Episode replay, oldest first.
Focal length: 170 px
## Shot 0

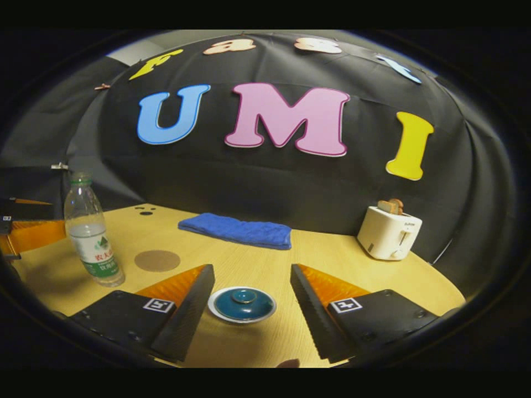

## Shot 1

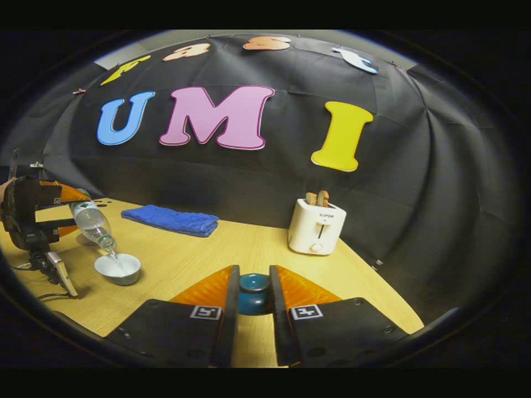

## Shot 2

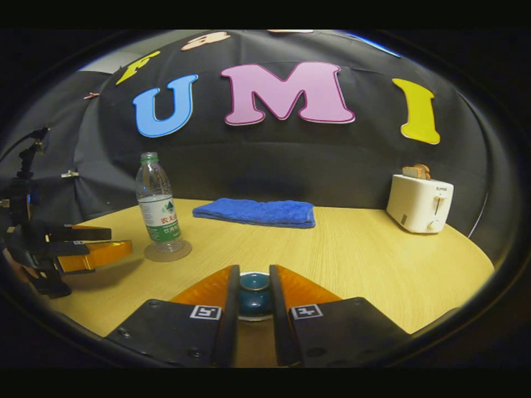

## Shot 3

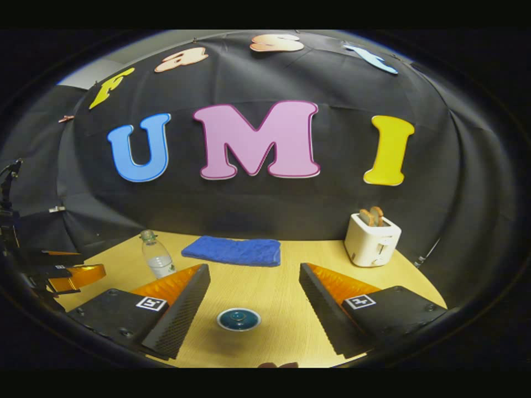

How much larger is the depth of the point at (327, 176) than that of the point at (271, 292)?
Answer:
11.9 cm.
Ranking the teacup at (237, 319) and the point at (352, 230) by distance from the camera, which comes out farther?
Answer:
The point at (352, 230).
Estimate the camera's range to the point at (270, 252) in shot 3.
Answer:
55.5 cm.
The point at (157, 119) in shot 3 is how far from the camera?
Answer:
44.0 cm.
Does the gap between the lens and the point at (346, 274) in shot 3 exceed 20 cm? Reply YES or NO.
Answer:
YES.
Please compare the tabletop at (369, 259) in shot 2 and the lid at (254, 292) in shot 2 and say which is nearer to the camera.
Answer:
The lid.
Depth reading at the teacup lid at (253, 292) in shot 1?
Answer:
10.6 cm.
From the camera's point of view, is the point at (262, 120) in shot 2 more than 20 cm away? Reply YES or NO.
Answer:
YES.
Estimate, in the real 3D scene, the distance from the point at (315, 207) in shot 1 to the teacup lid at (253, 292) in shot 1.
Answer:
33.3 cm.
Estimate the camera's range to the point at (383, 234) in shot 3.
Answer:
38.9 cm.
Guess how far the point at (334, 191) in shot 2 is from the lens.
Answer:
48.7 cm.
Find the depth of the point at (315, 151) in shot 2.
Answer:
44.7 cm.
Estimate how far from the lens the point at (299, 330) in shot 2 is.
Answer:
4.6 cm.
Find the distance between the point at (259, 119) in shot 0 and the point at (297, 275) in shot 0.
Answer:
48.2 cm.
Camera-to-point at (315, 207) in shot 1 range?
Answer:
40.7 cm.
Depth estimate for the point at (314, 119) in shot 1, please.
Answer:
47.0 cm.
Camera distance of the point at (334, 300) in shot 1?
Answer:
7.4 cm.
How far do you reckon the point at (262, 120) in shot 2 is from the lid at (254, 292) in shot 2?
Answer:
46.7 cm.
